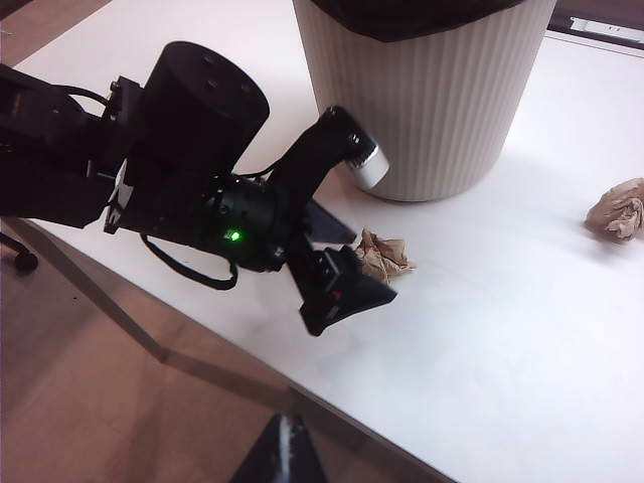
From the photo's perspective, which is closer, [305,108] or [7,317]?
[305,108]

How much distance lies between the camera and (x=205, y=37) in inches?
27.31

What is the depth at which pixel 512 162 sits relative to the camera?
0.489 metres

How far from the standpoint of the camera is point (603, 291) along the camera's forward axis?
1.293 feet

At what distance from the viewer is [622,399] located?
0.343 m

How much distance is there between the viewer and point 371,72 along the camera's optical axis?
33.7 centimetres

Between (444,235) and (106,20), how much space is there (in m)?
0.675

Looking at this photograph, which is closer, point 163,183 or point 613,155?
point 163,183

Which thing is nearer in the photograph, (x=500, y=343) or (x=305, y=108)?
(x=500, y=343)

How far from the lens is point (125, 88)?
0.742ft

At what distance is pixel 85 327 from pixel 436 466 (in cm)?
126.0

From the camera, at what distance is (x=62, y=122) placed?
237 millimetres

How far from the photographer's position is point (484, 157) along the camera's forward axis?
1.435 ft

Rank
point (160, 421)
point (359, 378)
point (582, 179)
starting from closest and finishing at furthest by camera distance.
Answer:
point (359, 378) < point (582, 179) < point (160, 421)

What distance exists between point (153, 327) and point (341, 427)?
59.7 cm

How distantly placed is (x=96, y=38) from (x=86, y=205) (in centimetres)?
61.3

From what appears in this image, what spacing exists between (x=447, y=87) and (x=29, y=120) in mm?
263

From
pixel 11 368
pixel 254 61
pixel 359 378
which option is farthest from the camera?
pixel 11 368

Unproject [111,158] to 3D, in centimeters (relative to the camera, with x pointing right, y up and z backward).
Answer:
(-11.1, 4.2, -23.7)

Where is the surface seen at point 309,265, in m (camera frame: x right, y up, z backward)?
(-0.012, -0.016, -0.295)

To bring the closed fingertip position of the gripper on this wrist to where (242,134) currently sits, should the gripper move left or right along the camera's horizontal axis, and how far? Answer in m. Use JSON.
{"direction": "left", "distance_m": 0.036}

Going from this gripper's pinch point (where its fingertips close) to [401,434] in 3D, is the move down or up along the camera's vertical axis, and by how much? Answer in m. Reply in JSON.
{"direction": "down", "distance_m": 0.109}

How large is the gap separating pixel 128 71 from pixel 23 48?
2.026m

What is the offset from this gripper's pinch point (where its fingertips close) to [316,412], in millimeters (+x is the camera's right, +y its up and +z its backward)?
(-19, -379, -1015)

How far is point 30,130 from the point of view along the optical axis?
8.75 inches

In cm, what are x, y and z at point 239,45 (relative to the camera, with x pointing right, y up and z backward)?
(-12.9, 28.5, -67.3)

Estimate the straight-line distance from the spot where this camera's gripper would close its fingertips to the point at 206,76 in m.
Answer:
0.185
